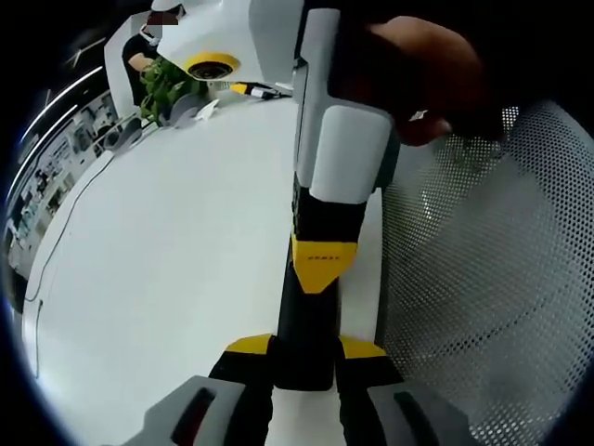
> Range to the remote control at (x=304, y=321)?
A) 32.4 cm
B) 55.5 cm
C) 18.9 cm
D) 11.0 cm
D
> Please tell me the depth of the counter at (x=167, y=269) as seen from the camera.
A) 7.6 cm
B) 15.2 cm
B
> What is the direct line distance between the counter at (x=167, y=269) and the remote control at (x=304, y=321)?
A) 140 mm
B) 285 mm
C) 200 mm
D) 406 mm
A
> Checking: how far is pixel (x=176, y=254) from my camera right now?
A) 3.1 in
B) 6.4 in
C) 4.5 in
B
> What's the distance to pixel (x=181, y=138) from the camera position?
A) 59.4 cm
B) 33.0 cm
B
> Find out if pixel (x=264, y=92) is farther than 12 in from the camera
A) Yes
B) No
A
